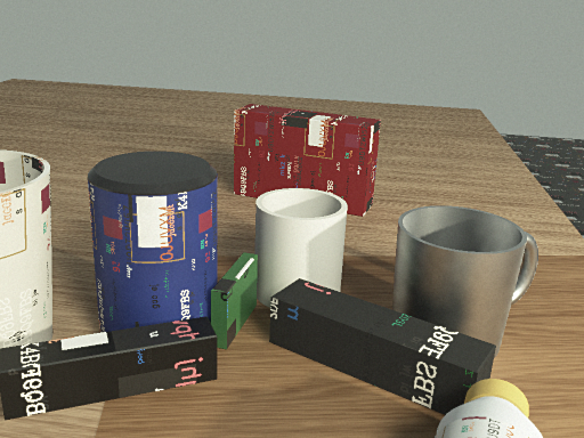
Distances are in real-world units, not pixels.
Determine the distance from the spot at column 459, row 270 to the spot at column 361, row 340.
7 centimetres.
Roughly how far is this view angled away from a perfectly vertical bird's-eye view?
68°.
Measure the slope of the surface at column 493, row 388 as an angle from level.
13°.
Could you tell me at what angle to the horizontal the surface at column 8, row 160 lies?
86°.
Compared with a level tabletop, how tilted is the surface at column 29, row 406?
90°.
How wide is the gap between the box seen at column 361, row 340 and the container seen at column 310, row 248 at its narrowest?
1 centimetre.
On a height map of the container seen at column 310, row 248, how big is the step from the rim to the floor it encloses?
6 centimetres.
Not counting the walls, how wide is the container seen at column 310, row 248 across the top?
6 centimetres.
